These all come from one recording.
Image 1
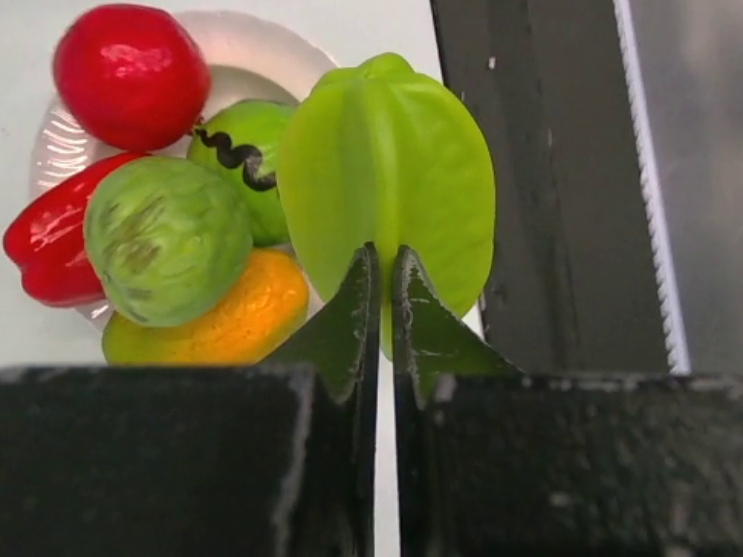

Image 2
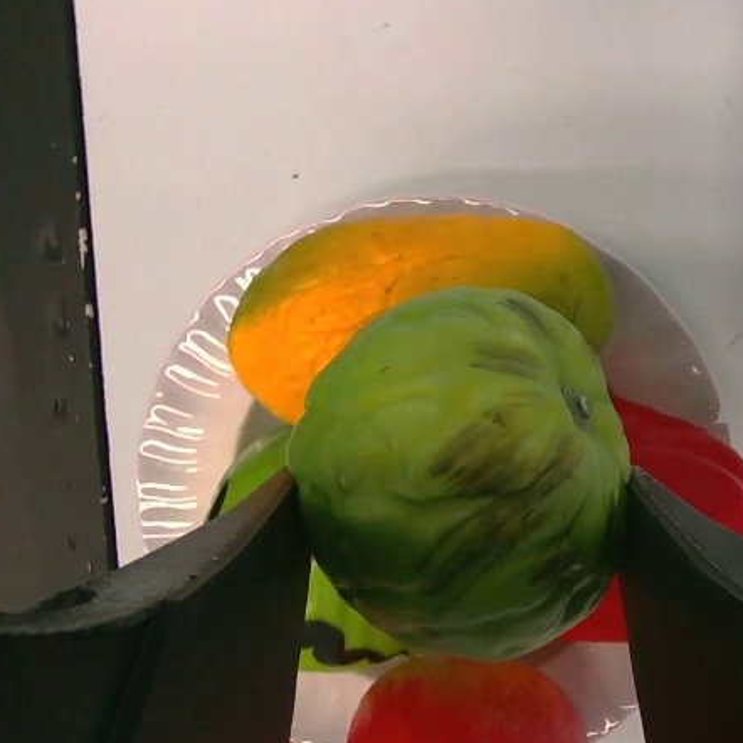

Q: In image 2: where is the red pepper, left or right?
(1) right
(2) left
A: 1
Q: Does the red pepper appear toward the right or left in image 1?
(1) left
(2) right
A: 1
